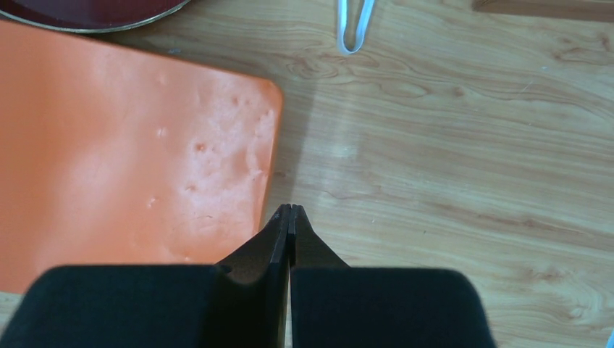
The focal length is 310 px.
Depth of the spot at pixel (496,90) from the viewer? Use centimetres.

That's 29.1 cm.

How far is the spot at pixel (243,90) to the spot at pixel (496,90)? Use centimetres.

Somewhere around 23.8 cm.

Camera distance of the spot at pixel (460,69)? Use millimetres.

It's about 286 mm away.

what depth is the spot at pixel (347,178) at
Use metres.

Roughly 0.303 m.

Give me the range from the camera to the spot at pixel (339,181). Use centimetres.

Roughly 30.3 cm.

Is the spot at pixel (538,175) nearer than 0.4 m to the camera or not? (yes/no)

yes

